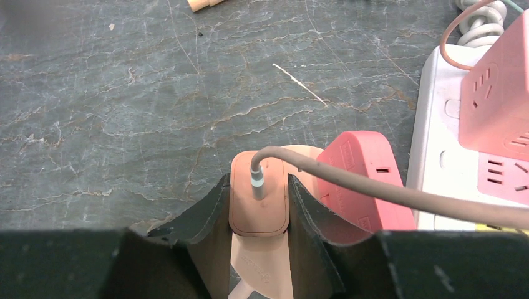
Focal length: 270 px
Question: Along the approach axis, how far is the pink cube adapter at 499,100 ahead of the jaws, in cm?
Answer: About 3.0 centimeters along the axis.

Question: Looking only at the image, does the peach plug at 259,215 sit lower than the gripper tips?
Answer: Yes.

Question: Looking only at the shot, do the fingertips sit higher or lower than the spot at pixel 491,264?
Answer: In the shot, the fingertips appear higher than the spot at pixel 491,264.

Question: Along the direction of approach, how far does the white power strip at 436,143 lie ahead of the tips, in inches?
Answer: About 1.4 inches along the axis.

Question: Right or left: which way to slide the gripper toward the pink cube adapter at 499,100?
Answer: Going by the photo, right.

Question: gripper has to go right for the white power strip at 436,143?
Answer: yes

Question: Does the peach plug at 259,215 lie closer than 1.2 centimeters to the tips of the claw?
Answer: no

